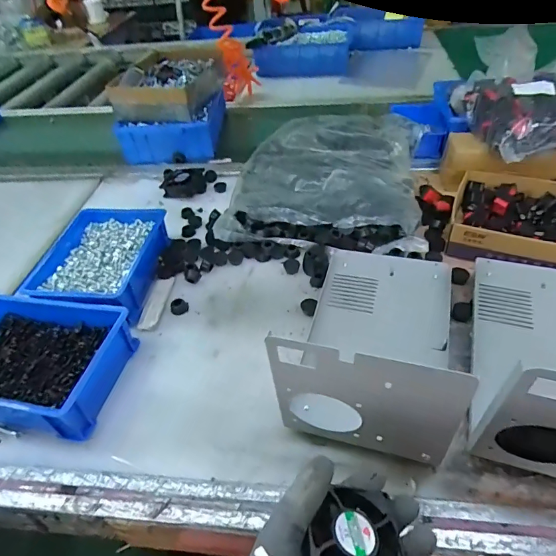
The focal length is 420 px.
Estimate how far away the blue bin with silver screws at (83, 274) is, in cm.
63.1
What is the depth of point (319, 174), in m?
0.698
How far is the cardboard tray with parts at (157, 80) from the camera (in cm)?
93.7
